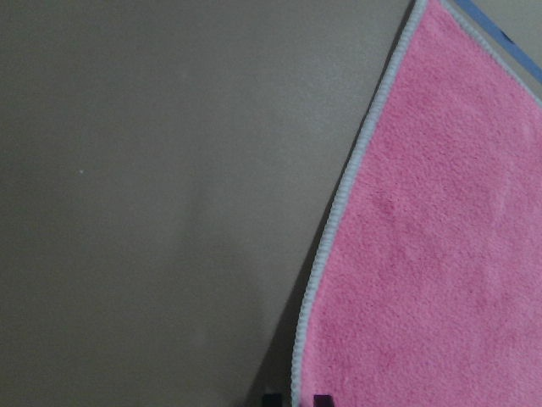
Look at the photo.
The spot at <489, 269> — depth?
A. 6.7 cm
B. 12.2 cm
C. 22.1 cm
C
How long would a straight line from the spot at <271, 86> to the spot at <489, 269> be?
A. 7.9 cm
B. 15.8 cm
B
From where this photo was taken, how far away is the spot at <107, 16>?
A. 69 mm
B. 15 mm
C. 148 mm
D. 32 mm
C
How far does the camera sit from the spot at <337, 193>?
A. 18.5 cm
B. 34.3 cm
A
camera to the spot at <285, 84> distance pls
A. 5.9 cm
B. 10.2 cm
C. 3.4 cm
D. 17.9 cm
D
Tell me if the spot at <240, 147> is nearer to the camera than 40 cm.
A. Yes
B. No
A
